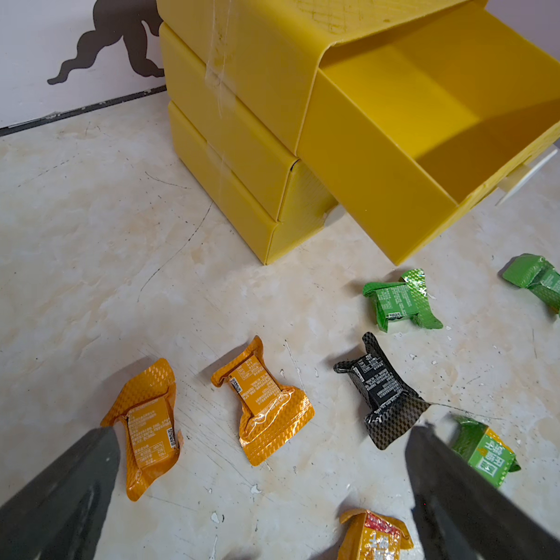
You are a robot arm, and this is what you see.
Depth-wise, along the approach, the boxier green packet at (529, 271) lies in front of the fingers by 11 inches.
Depth-wise, along the approach, the orange cookie packet at (277, 410) lies in front of the fingers by 5 inches.
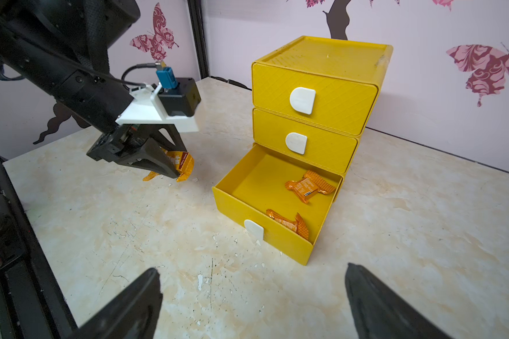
Depth-wise, along the approach, the orange packet at (181, 159) lies in front of the fingers by 8 inches.
Depth-wise, along the approach, the yellow drawer at (337, 67) lies in front of the fingers by 11 inches.
